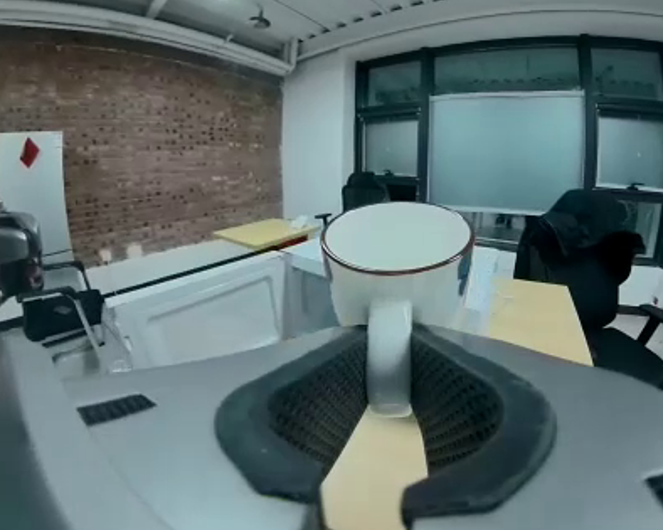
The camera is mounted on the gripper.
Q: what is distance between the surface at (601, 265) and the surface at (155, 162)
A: About 3.70 m.
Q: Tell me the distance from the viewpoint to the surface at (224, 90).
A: About 2.66 m.
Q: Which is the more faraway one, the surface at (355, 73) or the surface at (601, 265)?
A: The surface at (355, 73).
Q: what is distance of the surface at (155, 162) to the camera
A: About 2.42 m.
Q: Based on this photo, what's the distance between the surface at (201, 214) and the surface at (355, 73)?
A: About 2.63 m.
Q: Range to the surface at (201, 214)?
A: About 3.00 m.
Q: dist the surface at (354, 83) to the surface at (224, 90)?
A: About 1.65 m.
